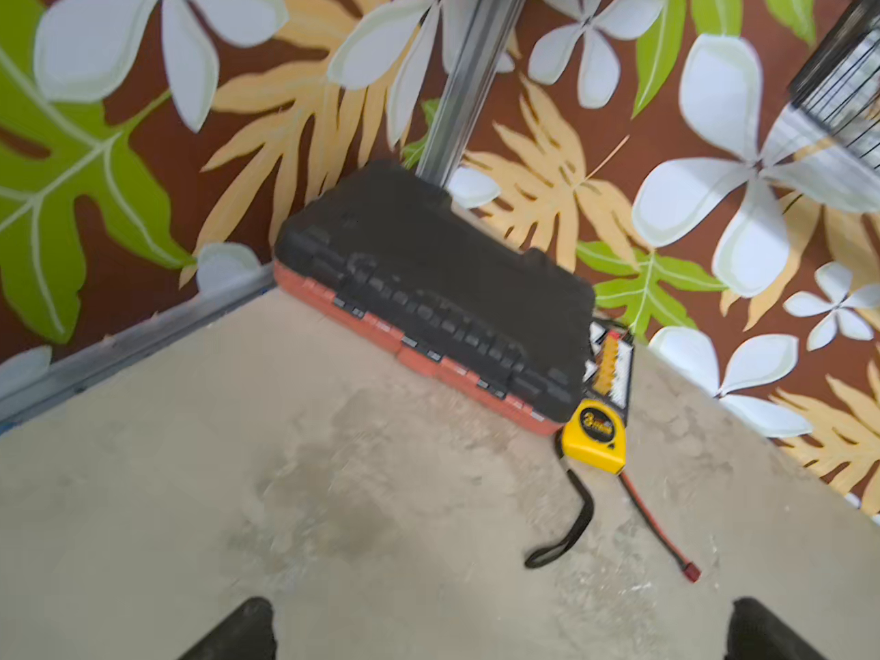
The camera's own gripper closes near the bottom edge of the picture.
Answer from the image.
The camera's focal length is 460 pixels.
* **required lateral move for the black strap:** Right.
